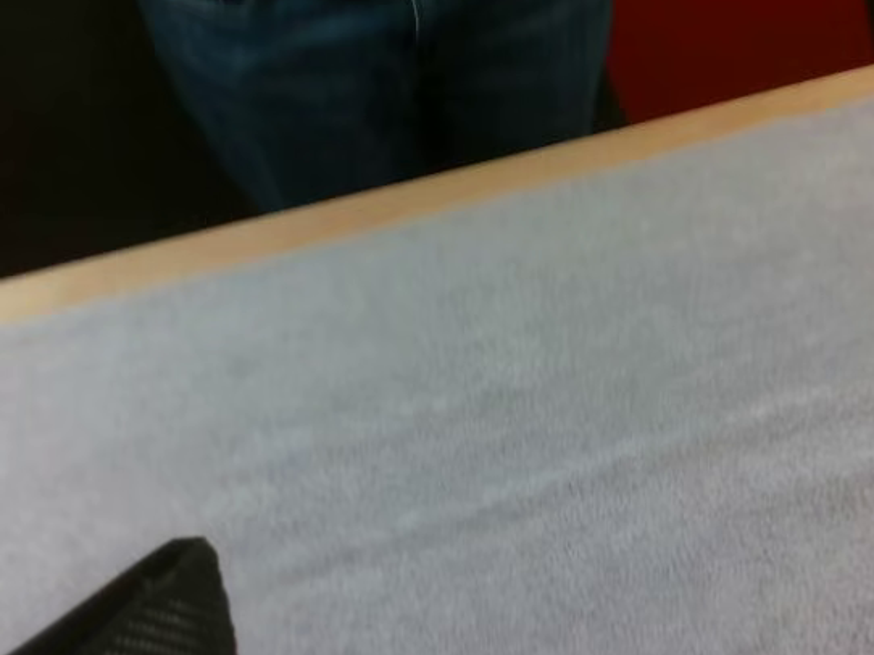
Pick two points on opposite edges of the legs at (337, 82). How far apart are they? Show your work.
True span: about 32.3 cm
Edges: (173, 82), (600, 82)
Span in the image = 600 - 173 = 427 px
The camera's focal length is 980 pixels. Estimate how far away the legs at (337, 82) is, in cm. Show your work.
Depth = focal length * true span / span in the image = 980 * 32.3 / 427 = 74.1 cm
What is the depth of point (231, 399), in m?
0.588
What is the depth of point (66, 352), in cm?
62.1
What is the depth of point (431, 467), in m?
0.554
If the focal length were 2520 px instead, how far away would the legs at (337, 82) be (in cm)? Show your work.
Depth = focal length * true span / span in the image = 2520 * 32.3 / 427 = 190.6 cm
